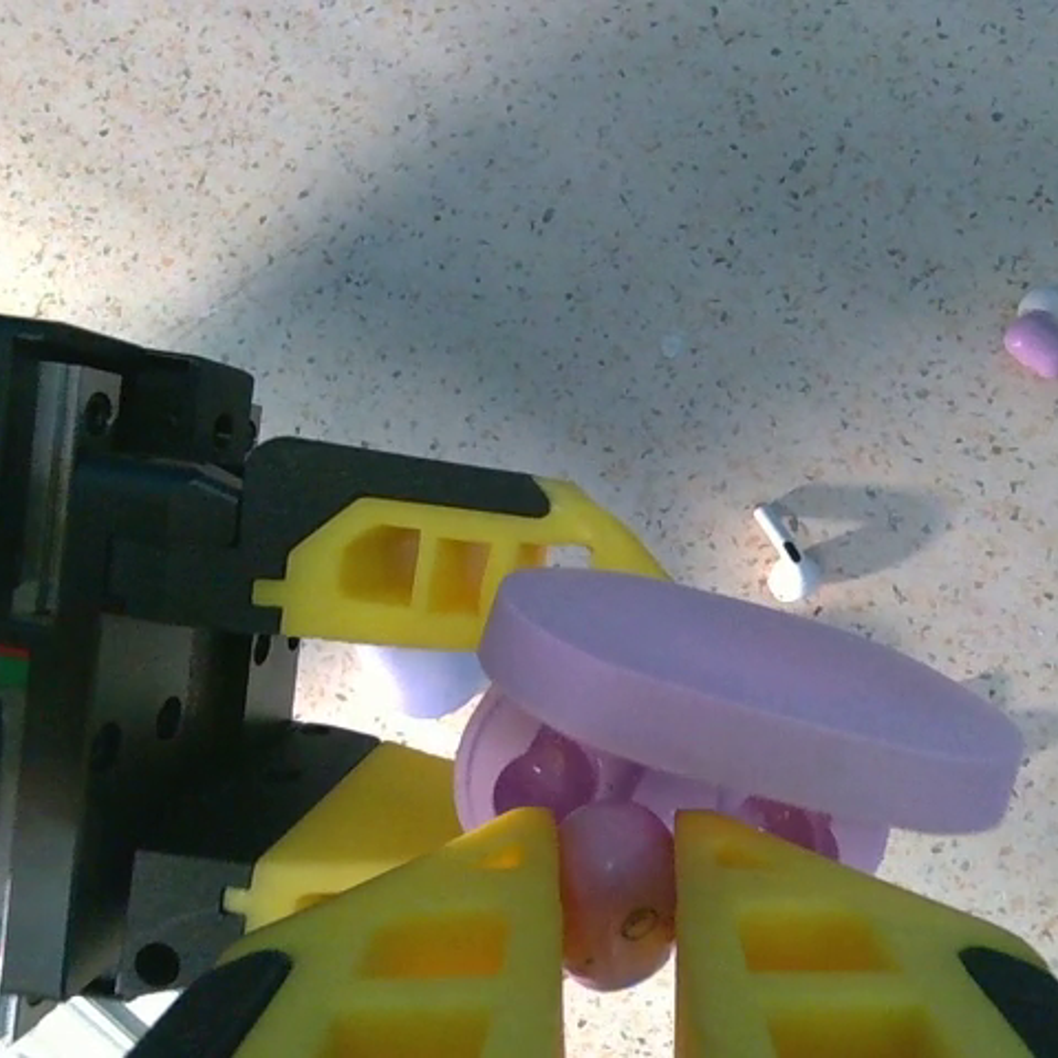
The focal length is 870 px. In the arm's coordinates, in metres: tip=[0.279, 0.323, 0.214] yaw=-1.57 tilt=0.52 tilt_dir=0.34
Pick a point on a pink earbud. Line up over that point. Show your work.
Pink earbud: pixel (618, 878)
Going straight down, the gripper lands at: (619, 858)
Offset right in the image ~ 0.001 m
Offset up in the image ~ 0.000 m
Image right, in the arm's axes = (cos(yaw), sin(yaw)) = (cos(-1.57), sin(-1.57)) = (0.001, -1.000)
Image up, in the arm's axes = (-sin(yaw), cos(yaw)) = (1.000, 0.001)
Move = offset right * image right + offset up * image up = 0.001 * (0.001, -1.000) + 0.000 * (1.000, 0.001) = (0.000, -0.001) m
New position = tip + move = (0.279, 0.323) + (0.000, -0.001) = (0.279, 0.322) m
Length of the move = sqrt(0.000**2 + (-0.001)**2) = 0.001 m
Lined up to begin with (within 0.02 m)? 0.001 < 0.02, so yes
